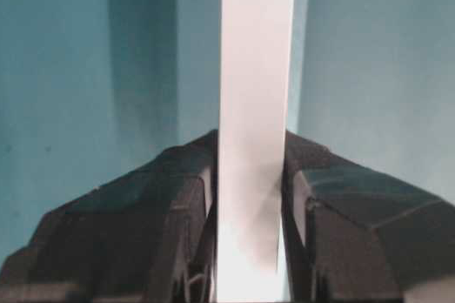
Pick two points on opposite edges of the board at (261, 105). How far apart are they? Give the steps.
Real size ~ 1.5 cm
Endpoints: (220, 104), (287, 106)
Size in the image = sqrt((287 - 220)**2 + (106 - 104)**2) = 67 px
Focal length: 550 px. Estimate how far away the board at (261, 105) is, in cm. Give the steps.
Distance = focal length * real size / size in the image = 550 * 1.5 / 67 = 12.3 cm
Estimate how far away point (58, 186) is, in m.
0.29
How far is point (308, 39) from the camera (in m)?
0.28
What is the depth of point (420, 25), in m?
0.27
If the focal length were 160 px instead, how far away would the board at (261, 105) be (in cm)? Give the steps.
Distance = focal length * real size / size in the image = 160 * 1.5 / 67 = 3.6 cm
